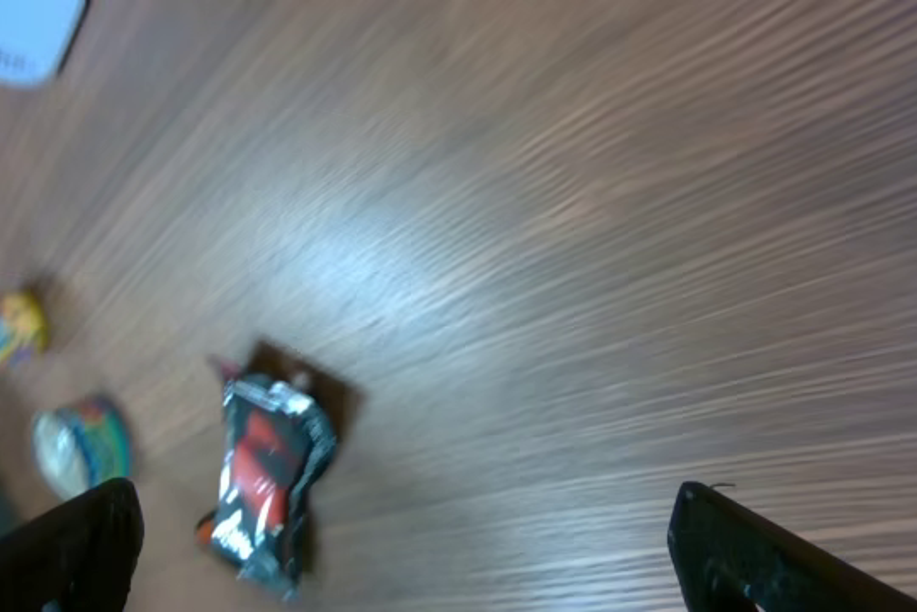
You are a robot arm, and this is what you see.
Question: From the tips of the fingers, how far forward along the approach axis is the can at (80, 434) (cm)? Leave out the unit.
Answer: 23.4

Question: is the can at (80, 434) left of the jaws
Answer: Yes

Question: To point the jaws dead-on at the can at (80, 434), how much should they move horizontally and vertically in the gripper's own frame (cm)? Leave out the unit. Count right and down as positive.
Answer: -22.6, 16.8

